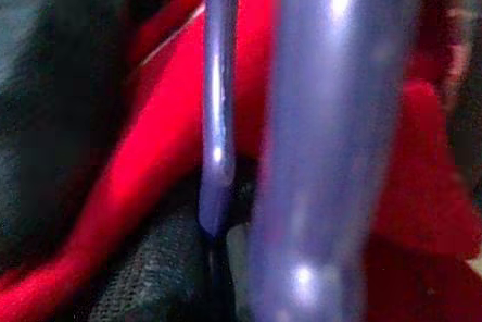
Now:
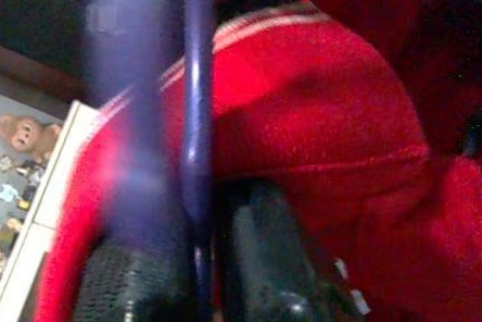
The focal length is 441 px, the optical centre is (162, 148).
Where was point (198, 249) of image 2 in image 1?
on the gripper
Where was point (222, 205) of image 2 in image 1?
on the gripper
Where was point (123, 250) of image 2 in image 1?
on the gripper
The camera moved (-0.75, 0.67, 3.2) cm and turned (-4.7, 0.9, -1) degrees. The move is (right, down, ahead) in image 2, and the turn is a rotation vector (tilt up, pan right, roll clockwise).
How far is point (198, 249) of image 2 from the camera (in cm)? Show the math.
In image 1: it moves with the camera, so can't triangulate
Depth by eye ≈ 7.3 cm
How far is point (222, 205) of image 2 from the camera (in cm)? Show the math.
In image 1: it moves with the camera, so can't triangulate
Depth by eye ≈ 8.1 cm
